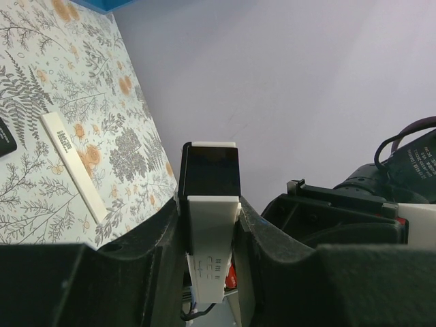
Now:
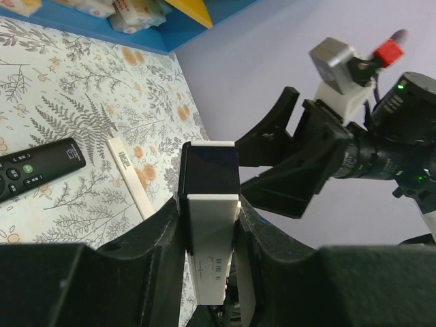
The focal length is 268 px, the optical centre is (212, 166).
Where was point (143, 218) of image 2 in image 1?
[91, 211]
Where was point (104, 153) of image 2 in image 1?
[38, 132]
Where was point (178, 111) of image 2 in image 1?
[120, 83]
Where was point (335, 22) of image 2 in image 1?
[285, 6]
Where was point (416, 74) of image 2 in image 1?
moved
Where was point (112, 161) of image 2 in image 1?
[49, 143]
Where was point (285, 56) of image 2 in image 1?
[235, 34]
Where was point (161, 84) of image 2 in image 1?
[100, 50]
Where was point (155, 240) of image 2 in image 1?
on the gripper
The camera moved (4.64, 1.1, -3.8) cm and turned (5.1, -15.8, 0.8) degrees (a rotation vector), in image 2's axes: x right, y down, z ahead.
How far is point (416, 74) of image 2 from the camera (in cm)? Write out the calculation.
In image 1: it moved, so can't triangulate
Estimated depth ≈ 25.8 cm
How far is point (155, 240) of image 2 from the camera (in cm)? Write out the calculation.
In image 1: it moves with the camera, so can't triangulate
Estimated depth ≈ 8.1 cm
